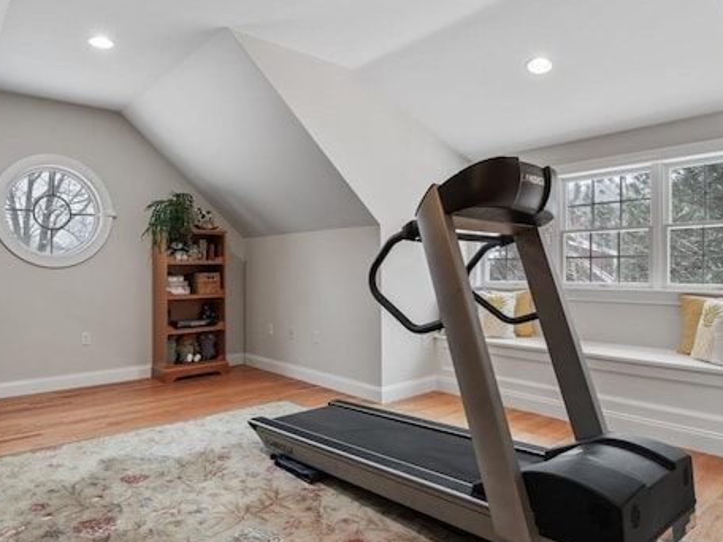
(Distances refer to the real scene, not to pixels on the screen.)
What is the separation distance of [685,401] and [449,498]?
2021 millimetres

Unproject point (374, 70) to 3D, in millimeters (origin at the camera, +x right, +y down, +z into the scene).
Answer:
(87, -1483, 3982)

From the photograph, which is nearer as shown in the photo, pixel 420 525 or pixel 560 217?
pixel 420 525

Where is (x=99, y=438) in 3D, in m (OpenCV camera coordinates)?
(-1.63, 1.04, 3.15)

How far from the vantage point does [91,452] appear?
2.90 meters

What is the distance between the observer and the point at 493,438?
1815mm

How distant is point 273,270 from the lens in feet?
17.7

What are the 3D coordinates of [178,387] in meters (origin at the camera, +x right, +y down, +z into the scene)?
(-1.64, 1.04, 4.61)

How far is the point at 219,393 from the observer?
441 centimetres

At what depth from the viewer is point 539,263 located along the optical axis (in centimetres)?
227

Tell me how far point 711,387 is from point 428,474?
198 centimetres

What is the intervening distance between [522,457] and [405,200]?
255cm

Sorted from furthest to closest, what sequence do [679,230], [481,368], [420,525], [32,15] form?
[679,230] > [32,15] > [420,525] > [481,368]

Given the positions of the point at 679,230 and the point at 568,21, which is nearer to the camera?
the point at 568,21

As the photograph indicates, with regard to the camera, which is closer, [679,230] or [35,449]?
[35,449]

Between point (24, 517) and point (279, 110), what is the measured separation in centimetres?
282

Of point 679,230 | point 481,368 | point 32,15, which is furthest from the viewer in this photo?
point 679,230

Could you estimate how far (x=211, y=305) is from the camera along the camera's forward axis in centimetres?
547

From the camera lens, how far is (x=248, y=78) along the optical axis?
3.58 m

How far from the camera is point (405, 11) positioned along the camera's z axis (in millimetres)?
3148

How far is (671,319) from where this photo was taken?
12.8 feet

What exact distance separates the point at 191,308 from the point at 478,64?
3563 mm

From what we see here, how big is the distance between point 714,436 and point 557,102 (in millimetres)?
2327
